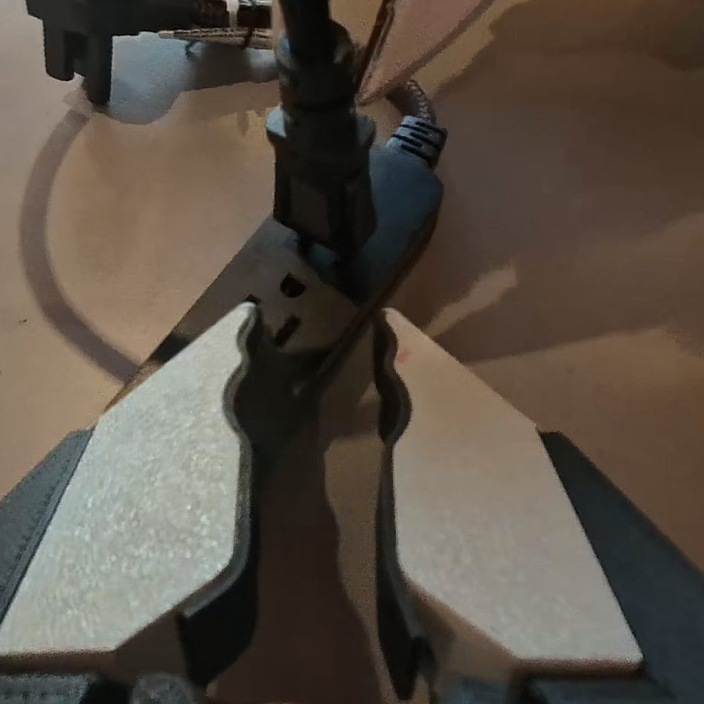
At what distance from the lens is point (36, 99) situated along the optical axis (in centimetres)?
21.6

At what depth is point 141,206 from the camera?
0.199m

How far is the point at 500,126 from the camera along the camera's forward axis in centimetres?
22.1

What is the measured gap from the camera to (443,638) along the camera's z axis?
6.8 cm

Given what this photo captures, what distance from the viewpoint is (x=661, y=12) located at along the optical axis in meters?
0.250

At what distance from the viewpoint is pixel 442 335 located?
186 mm

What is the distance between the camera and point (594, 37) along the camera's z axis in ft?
0.797

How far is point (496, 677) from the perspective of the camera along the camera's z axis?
0.064 meters
